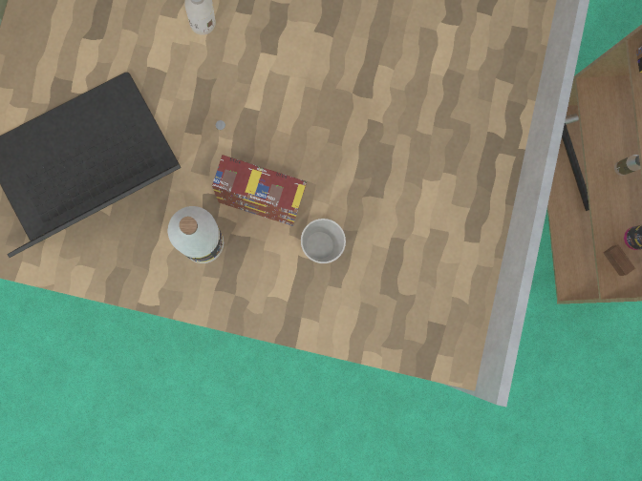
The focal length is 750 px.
- Range to the bottle seen at [196, 234]? Tell me briefly.
- The camera is 1.29 metres from the bottle seen at [196, 234].
- For my depth test, please say which of the cup seen at [323, 240] and the box seen at [258, 190] is the farther object. Tell me briefly.
- The cup is further away.
- The bottle seen at [196, 234] from the cup seen at [323, 240], distance? Tell me briefly.
- Straight line: 0.37 metres.
